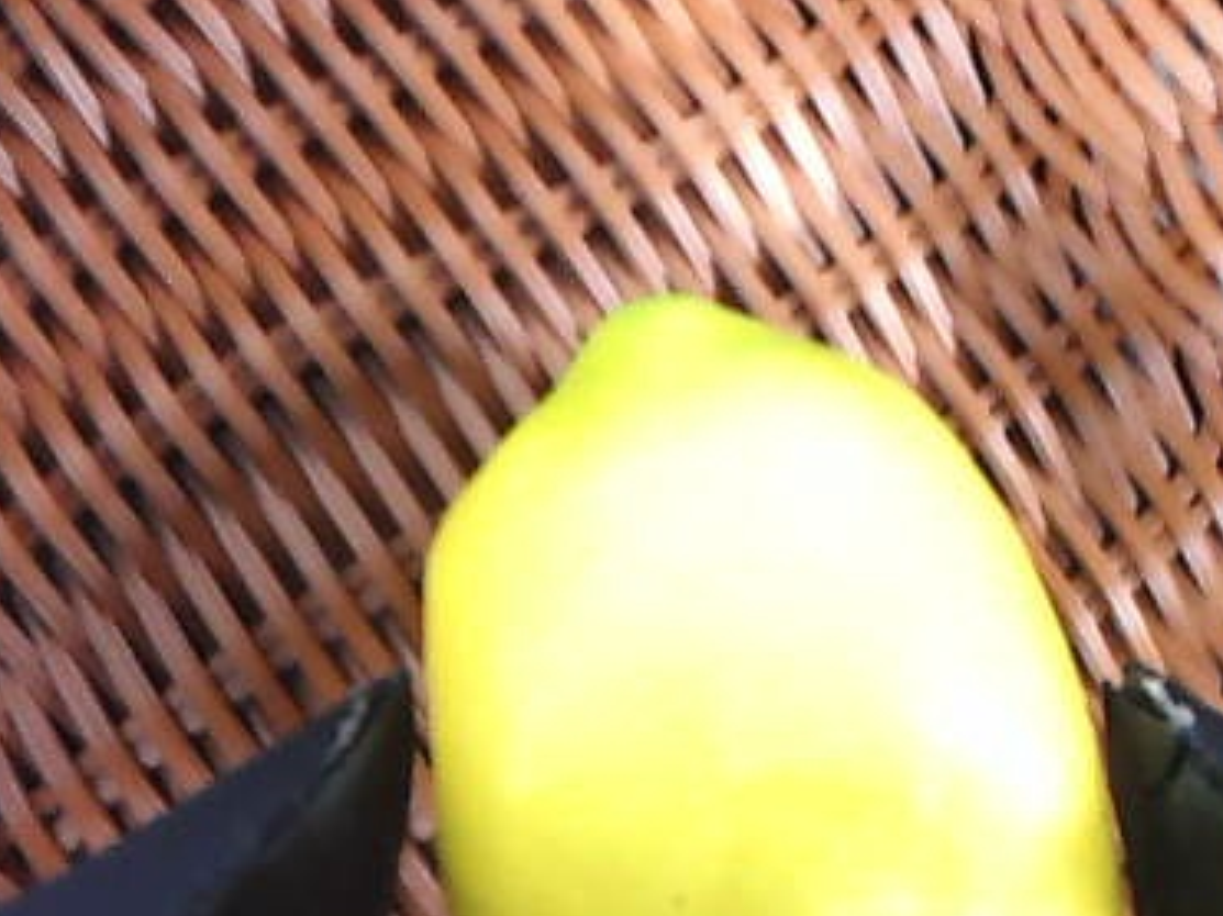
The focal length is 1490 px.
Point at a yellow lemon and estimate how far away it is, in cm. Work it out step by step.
Location: (763, 914)
Edges: (432, 788), (1095, 728)
Size in the image = √((1095 - 432)² + (788 - 728)²) = 666 px
Real size ≈ 5.3 cm
Distance from the camera = focal length × real size / size in the image = 1490 × 5.3 / 666 = 11.9 cm
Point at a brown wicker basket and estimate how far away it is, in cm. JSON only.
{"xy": [1171, 120], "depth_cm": 15.2}
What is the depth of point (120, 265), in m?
0.16
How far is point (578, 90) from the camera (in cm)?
16.6
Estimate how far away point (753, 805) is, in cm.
10.9
